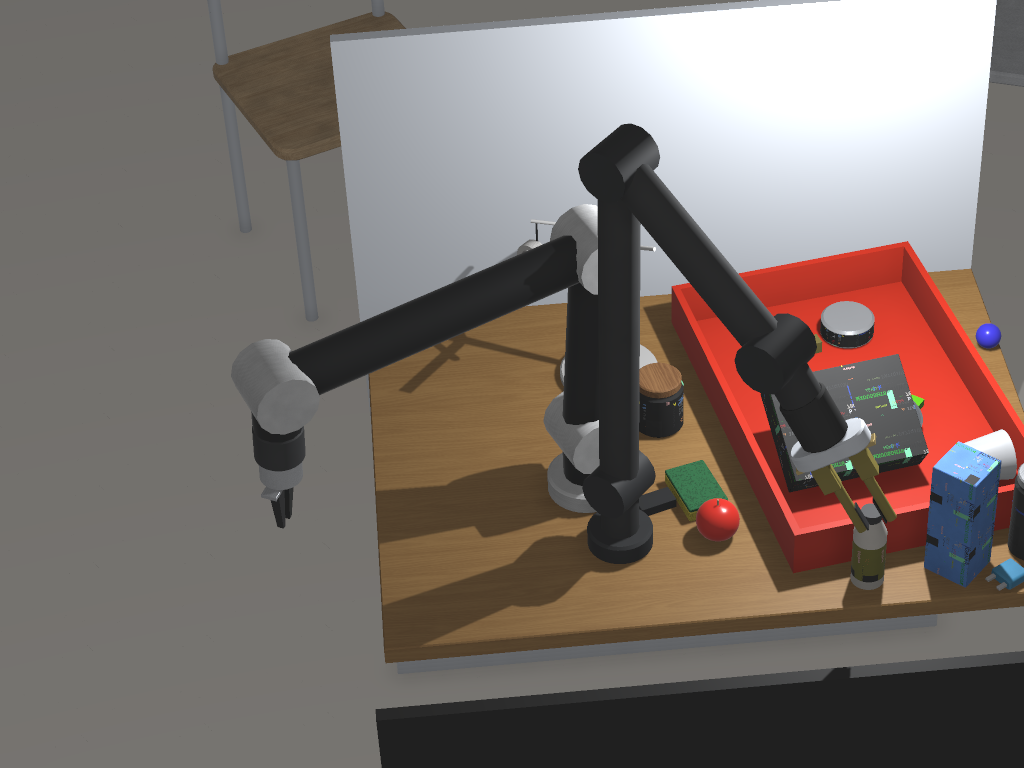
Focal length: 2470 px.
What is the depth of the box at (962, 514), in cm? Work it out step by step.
Real span ≈ 9.4 cm
Edges: (929, 510), (994, 518)
Span in the image = √((994 − 929)² + (518 − 510)²) = 65 px
Distance = focal length × real span / span in the image = 2470 × 9.4 / 65 = 357.2 cm
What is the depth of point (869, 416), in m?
3.649
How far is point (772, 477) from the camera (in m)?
3.589
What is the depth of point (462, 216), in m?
3.964
